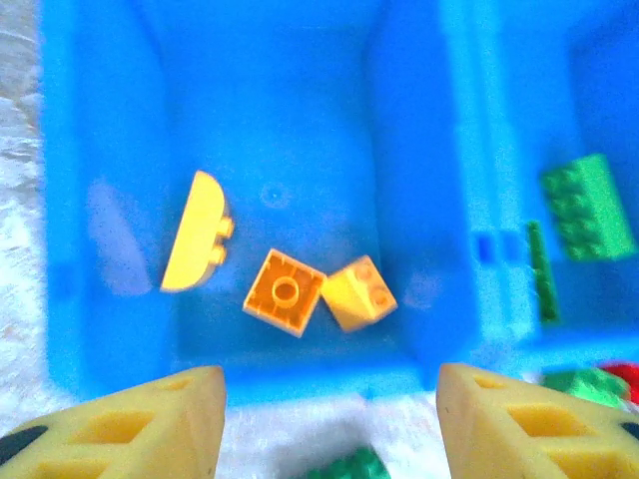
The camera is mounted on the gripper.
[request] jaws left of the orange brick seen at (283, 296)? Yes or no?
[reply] no
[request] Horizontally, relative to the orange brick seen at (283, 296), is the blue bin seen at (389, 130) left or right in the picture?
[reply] right
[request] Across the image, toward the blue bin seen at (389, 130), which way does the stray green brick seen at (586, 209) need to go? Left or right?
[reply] left
